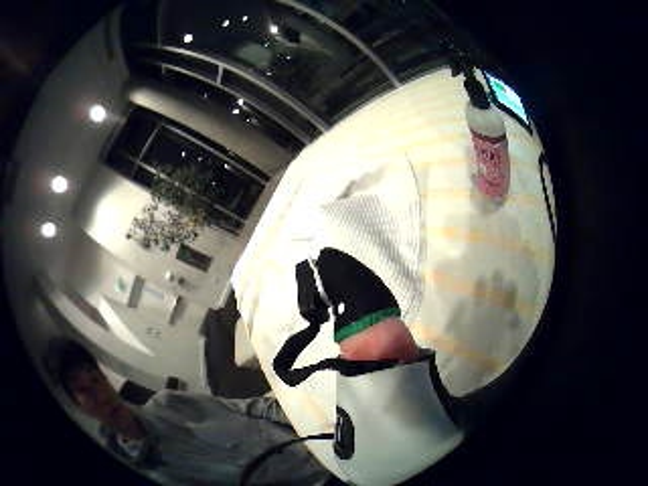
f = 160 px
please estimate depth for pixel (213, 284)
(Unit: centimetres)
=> 273.9
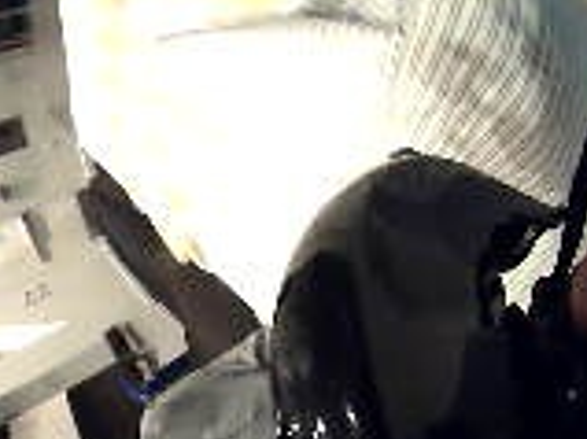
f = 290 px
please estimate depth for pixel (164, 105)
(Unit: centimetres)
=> 32.3
